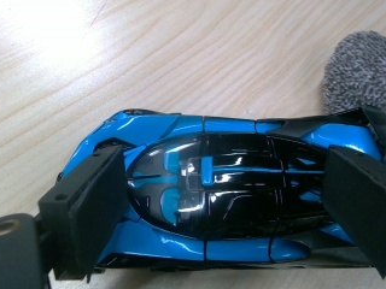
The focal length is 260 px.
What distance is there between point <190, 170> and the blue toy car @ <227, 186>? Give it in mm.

16 millimeters

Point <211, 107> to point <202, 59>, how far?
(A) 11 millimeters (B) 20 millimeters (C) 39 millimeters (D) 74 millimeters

(C) 39 millimeters

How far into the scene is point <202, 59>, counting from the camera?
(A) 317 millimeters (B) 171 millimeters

(B) 171 millimeters

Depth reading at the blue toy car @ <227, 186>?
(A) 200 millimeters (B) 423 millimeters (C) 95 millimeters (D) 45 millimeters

(C) 95 millimeters

